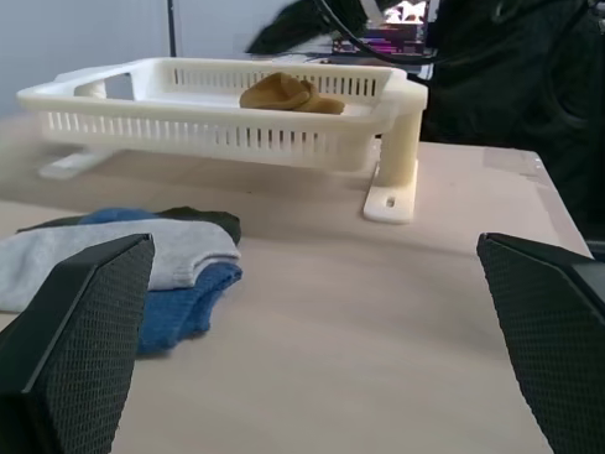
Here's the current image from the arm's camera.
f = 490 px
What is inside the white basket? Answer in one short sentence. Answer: A brown, soft-looking item is in the white basket.
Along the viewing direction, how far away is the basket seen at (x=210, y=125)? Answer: Close to 40.3 centimetres.
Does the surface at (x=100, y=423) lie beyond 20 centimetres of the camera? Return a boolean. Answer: False
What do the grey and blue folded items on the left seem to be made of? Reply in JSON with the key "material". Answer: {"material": "fabric"}
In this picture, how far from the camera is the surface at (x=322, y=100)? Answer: I'd estimate 47.7 centimetres.
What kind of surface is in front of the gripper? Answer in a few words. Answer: a light beige tabletop
